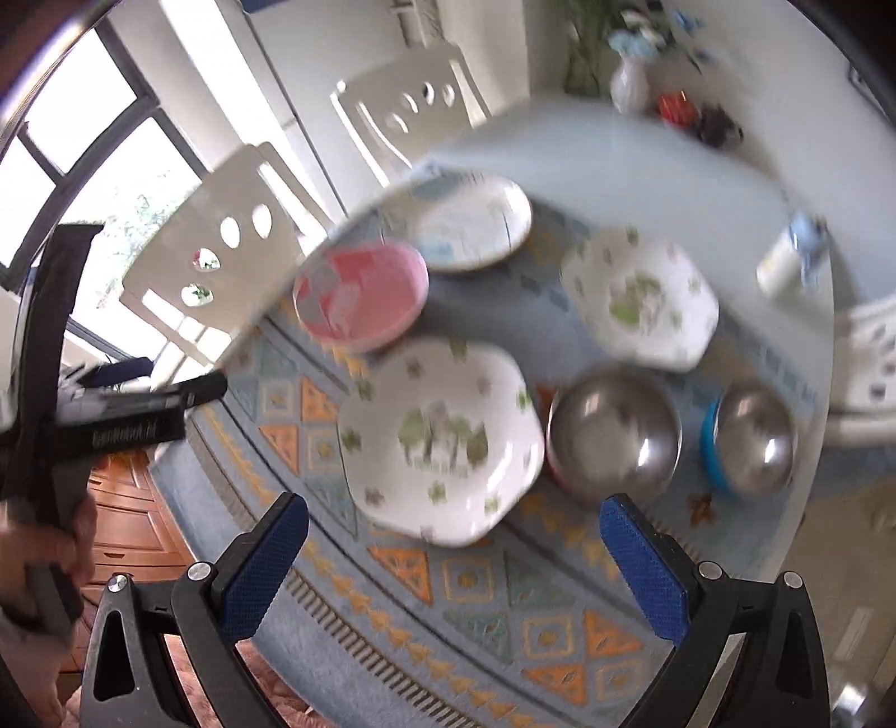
In camera terms, the target is the white plate at (x=443, y=441): what left/right, up/down and forward/back move should the steel bowl at (x=614, y=428) make to get there?

164mm to the left, 12mm down and 30mm forward

Does the white plate at (x=443, y=441) have a width larger than 80mm? Answer yes or no.

yes

